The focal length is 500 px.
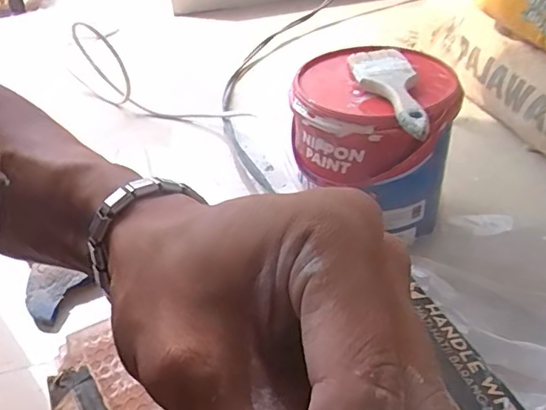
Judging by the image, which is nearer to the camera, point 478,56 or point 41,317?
point 41,317

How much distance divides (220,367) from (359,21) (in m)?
1.331

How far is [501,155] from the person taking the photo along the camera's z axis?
31.08 inches

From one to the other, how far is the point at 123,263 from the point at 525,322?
1.388ft

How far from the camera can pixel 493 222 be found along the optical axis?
568 millimetres

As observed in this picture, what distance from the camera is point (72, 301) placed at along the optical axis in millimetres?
573

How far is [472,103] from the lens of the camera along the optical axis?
0.877 m

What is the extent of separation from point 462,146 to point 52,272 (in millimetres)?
634

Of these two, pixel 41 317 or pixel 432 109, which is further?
pixel 41 317

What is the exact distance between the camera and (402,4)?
1.408 meters

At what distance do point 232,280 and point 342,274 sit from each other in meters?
0.031

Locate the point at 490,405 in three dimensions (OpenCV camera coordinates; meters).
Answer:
(0.152, 0.140, 0.352)

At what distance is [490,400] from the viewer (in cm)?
35.6

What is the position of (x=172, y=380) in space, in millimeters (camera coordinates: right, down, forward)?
(-25, 43, 123)

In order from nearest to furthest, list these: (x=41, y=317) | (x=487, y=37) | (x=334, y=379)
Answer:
(x=334, y=379), (x=41, y=317), (x=487, y=37)

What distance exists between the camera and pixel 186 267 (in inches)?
5.40

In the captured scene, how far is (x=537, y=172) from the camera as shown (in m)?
0.727

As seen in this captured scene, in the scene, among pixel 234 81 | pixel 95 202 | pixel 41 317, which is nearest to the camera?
pixel 95 202

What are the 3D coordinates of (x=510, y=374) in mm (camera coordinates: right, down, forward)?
(199, 142, 424)

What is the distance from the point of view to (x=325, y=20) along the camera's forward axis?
1320 millimetres

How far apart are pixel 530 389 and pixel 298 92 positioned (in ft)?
1.169

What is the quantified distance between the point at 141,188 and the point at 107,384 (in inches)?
10.88

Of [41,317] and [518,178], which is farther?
[518,178]
